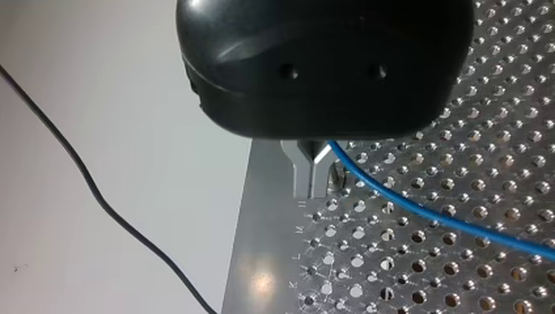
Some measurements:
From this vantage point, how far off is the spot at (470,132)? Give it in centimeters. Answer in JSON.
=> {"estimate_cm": 29.8}
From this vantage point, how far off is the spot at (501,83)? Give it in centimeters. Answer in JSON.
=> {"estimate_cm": 31.0}
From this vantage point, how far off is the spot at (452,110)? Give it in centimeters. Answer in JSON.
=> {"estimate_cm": 30.9}
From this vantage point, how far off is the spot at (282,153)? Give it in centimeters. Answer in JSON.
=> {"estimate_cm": 32.6}
